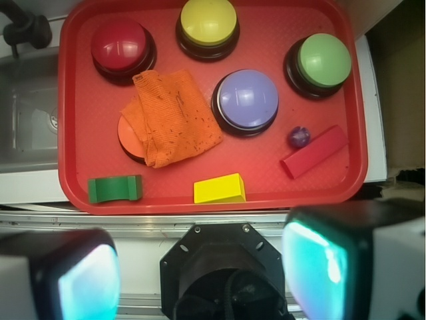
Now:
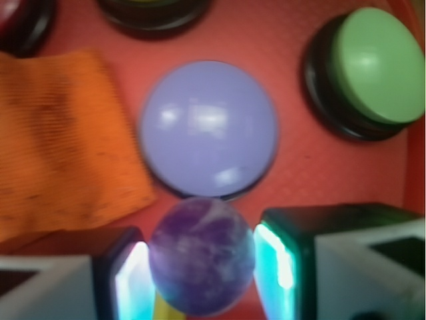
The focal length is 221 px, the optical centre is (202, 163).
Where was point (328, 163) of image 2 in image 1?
[304, 112]
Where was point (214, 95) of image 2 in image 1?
[250, 84]
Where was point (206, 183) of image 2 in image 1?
[251, 120]
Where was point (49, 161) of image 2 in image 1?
[183, 118]
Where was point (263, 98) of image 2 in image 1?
[270, 82]
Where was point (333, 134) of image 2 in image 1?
[304, 98]
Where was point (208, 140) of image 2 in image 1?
[250, 102]
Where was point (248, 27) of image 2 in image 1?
[256, 51]
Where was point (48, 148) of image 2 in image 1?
[182, 113]
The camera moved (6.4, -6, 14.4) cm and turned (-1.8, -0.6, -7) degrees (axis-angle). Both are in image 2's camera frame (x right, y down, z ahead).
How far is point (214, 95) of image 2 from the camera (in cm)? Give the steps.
Match in image 1: (250, 84)
Lens distortion: small
With the camera's turn undone = (250, 84) rotated by (1.8, 0.6, 7) degrees = (263, 83)
Shift in x = 263 - 214 = 49 px
Pixels from centre = 263 - 202 = 61 px
Depth = (focal length * move right - pixels from centre * move ahead) / shift = (221 * 6.4 - 61 * 14.4) / 49 = (1414.4 - 878.4) / 49 = 536 / 49 = 10.9 cm
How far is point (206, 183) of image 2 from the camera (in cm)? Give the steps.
Match in image 1: (251, 120)
Lens distortion: small
With the camera's turn undone = (251, 120) rotated by (1.8, 0.6, 7) degrees = (259, 119)
Shift in y = 119 - 183 = -64 px
Pixels from centre = 119 - 163 = -44 px
Depth = (focal length * move down - pixels from centre * move ahead) / shift = (221 * (-6) - (-44) * 14.4) / (-64) = (-1326 - (-633.6)) / (-64) = -692.4 / (-64) = 10.8 cm
